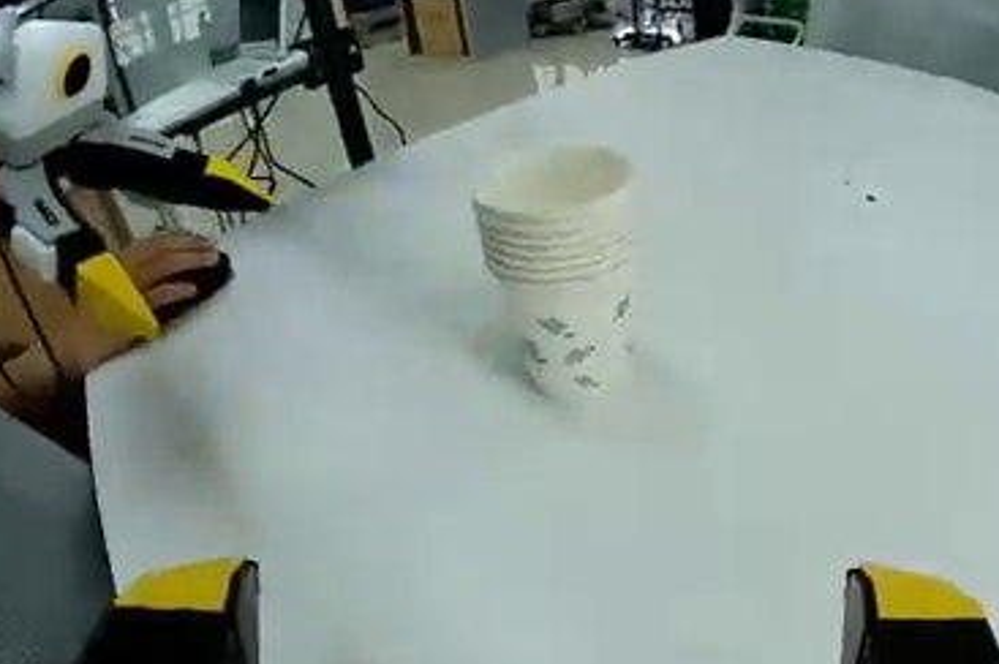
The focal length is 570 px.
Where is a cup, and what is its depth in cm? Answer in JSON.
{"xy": [559, 210], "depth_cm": 23.0}
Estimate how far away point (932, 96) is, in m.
0.68
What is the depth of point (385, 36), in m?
5.38
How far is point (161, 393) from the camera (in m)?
0.34
